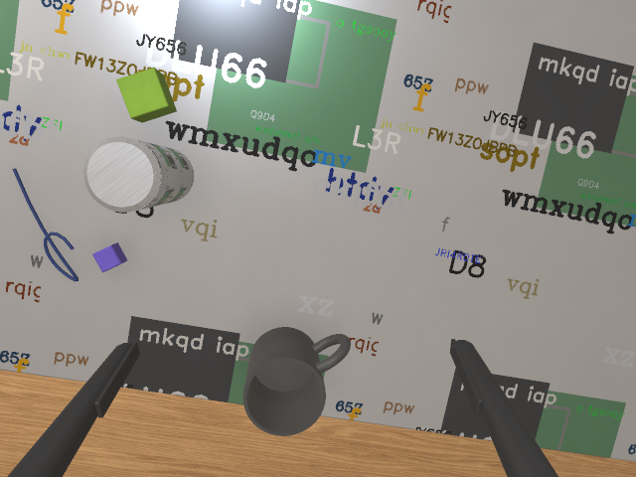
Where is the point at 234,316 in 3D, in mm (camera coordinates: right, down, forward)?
(-87, 81, 480)

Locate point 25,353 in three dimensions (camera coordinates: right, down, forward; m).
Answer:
(-0.295, 0.116, 0.468)

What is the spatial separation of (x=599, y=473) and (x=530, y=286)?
1.186 m

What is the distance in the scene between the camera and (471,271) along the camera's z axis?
493 millimetres

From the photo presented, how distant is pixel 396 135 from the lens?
0.468 m

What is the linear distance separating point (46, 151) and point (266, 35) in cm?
23.9

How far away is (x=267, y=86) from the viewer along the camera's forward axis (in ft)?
1.482

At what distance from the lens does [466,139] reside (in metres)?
0.474

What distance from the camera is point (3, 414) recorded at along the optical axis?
117.5 cm

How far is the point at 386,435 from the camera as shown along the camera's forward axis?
1.263m

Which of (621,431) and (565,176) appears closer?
(565,176)

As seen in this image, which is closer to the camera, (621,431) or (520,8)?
(520,8)

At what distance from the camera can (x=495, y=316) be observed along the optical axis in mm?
502

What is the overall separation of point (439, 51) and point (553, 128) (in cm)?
14.3

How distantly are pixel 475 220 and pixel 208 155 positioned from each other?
28.1 centimetres

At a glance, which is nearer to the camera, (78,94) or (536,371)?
(78,94)

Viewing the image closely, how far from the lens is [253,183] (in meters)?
0.463
